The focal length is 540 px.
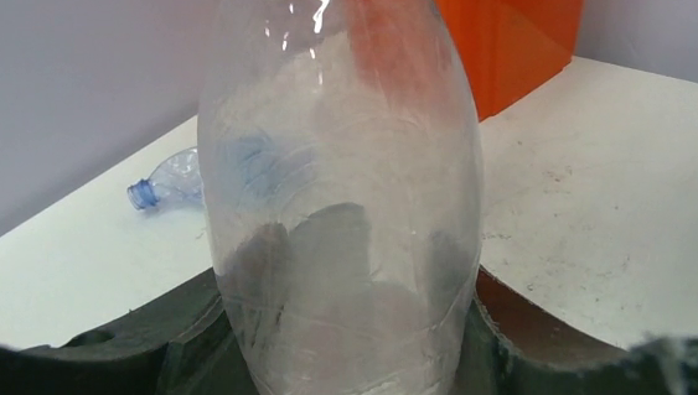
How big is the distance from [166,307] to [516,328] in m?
0.058

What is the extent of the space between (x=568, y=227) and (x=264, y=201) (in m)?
0.490

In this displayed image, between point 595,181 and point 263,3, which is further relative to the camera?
point 595,181

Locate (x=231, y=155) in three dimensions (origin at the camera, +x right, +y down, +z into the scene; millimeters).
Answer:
(-17, -6, 77)

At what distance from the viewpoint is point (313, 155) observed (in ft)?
0.235

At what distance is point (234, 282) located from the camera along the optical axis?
0.283ft

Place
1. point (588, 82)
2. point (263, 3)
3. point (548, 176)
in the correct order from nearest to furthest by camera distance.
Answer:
1. point (263, 3)
2. point (548, 176)
3. point (588, 82)

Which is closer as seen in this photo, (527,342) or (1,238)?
(527,342)

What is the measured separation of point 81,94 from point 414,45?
2.214 ft

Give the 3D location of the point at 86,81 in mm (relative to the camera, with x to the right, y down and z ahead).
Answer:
(-314, -140, 653)

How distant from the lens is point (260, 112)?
2.82 inches

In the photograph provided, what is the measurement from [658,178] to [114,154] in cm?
65.4

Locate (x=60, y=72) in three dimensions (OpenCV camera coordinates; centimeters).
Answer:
(-33.1, -14.4, 62.7)

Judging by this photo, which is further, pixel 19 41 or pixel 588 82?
pixel 588 82

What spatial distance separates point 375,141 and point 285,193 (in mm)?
14

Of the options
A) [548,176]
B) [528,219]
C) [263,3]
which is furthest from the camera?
[548,176]

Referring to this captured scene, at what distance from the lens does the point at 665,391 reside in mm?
31

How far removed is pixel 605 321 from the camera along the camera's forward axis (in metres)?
0.430

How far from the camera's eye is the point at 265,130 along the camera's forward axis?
72 mm

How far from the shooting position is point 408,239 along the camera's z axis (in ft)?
0.259

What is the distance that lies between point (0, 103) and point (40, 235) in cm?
15.1

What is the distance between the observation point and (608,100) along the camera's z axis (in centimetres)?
64.9

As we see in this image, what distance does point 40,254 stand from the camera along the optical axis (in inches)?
23.54
